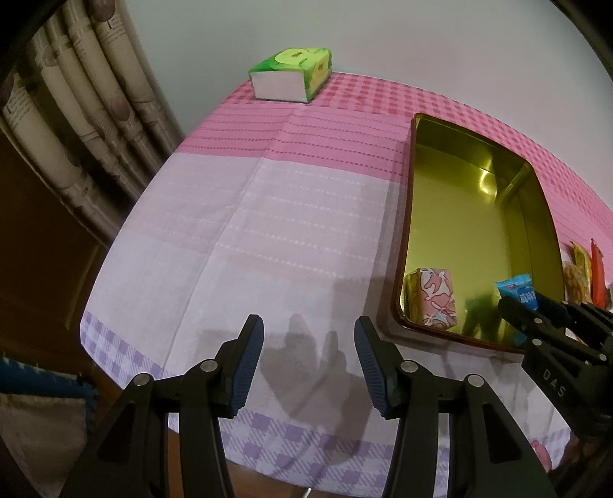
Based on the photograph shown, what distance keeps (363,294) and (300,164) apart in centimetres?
15.1

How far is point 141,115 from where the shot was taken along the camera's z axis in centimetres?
47.3

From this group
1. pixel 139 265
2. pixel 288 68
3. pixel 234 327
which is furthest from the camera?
pixel 288 68

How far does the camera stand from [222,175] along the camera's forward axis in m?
0.242

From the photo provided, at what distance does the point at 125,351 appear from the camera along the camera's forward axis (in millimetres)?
163

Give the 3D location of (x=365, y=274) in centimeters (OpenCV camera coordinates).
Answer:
(4.7, 1.2, 18.5)

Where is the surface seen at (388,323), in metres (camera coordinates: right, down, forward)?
(0.060, 0.047, 0.163)

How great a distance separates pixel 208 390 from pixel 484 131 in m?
0.473

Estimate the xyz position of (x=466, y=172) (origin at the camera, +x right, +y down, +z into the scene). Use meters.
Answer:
(0.193, -0.106, 0.225)

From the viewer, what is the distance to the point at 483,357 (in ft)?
0.475

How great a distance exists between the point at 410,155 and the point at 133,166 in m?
0.730

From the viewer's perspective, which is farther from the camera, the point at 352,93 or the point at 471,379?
the point at 352,93

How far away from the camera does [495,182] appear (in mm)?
219

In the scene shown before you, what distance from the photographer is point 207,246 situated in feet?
0.671

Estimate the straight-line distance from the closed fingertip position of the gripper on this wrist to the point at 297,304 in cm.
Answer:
4.8

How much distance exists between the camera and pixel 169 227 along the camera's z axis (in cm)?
21.7

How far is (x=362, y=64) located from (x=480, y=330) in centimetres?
46.7

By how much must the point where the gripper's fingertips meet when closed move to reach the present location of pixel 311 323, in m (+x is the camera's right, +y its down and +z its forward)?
(0.003, 0.013, 0.040)

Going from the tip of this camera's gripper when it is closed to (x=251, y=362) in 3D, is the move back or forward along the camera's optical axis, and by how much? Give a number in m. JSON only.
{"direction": "back", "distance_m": 0.035}

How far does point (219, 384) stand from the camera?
74 millimetres

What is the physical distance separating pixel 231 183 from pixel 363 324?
20.3 cm

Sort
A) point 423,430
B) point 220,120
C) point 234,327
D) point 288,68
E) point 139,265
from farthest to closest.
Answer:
1. point 220,120
2. point 288,68
3. point 139,265
4. point 234,327
5. point 423,430

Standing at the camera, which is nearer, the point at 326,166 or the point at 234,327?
the point at 234,327

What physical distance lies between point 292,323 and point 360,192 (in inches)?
5.45

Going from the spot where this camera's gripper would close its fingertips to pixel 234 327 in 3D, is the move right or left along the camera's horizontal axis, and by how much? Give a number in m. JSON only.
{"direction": "left", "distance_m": 0.056}

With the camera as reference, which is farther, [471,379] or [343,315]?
[343,315]

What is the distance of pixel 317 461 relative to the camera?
12.5 centimetres
